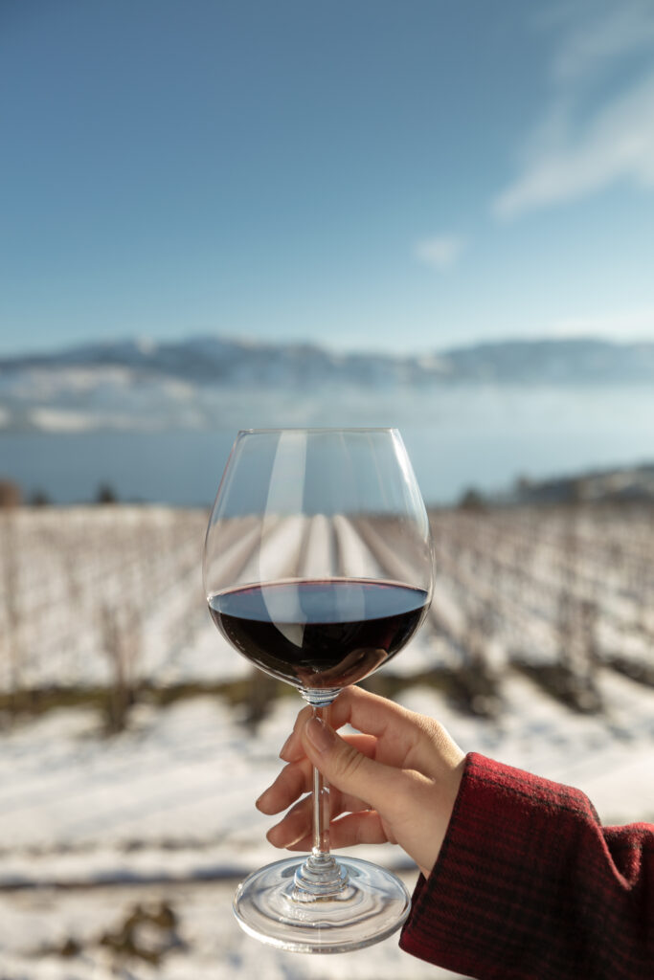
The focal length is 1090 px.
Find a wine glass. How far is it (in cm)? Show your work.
Location: (321, 632)
Opposite edges: (317, 429), (321, 949)
Size in pixels = √((321 − 317)² + (949 − 429)²) = 520 px
Actual size ≈ 21.3 cm
Depth = focal length × actual size / size in pixels = 1090 × 21.3 / 520 = 44.6 cm
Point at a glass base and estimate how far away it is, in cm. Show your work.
Location: (322, 914)
Opposite edges: (234, 908), (410, 906)
Size in pixels = √((410 − 234)² + (908 − 906)²) = 176 px
Actual size ≈ 7.5 cm
Depth = focal length × actual size / size in pixels = 1090 × 7.5 / 176 = 46.4 cm
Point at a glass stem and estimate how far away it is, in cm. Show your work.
Location: (321, 858)
Opposite edges: (319, 900), (323, 700)
Size in pixels = √((323 − 319)² + (900 − 700)²) = 200 px
Actual size ≈ 8.7 cm
Depth = focal length × actual size / size in pixels = 1090 × 8.7 / 200 = 47.4 cm
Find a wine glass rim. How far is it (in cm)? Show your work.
Location: (322, 430)
Opposite edges: (239, 430), (398, 430)
Size in pixels = 398 − 239 = 159 px
Actual size ≈ 6.5 cm
Depth = focal length × actual size / size in pixels = 1090 × 6.5 / 159 = 44.6 cm
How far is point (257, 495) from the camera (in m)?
0.438
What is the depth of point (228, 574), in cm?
44.6
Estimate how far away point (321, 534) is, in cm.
43.5
